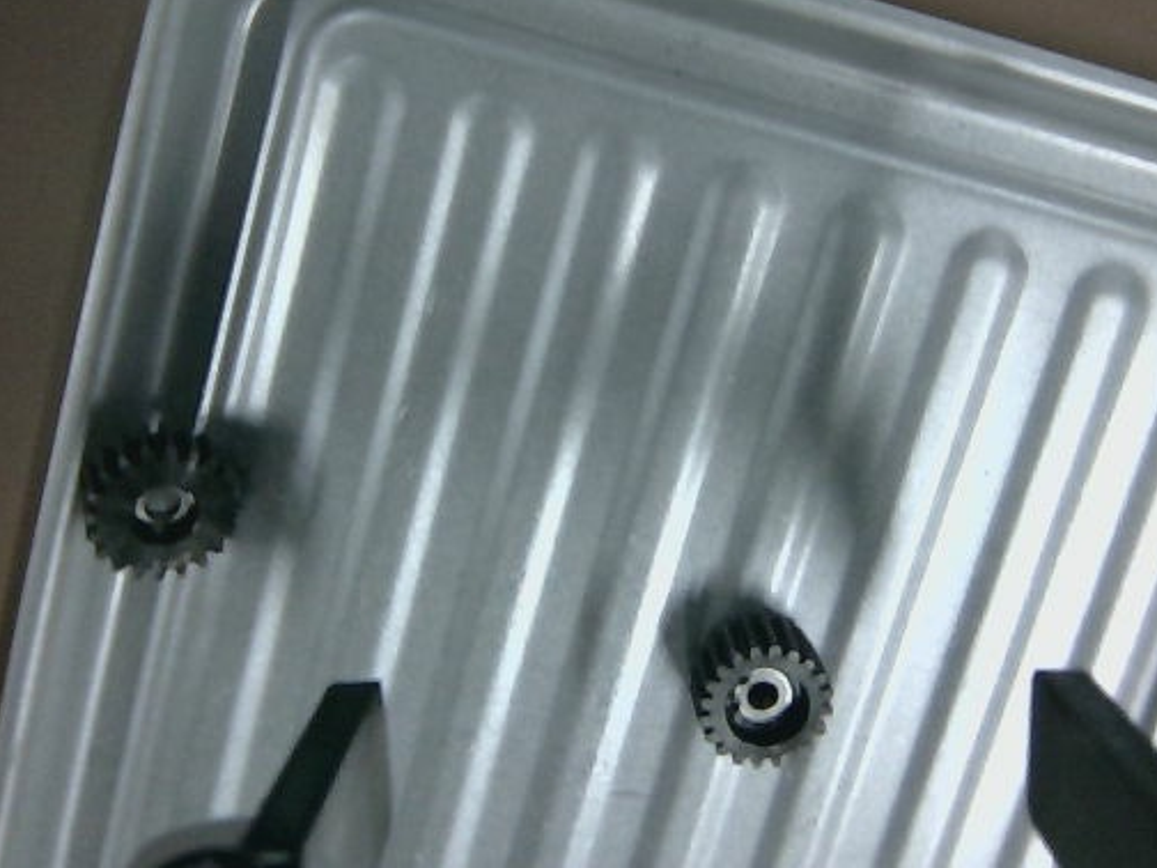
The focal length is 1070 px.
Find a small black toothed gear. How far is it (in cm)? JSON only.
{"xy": [758, 683], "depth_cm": 17.0}
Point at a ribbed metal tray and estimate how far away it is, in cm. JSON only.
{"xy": [676, 281], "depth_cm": 16.8}
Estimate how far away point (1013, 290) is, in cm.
16.9
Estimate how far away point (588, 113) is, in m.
0.165
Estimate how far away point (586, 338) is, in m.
0.169
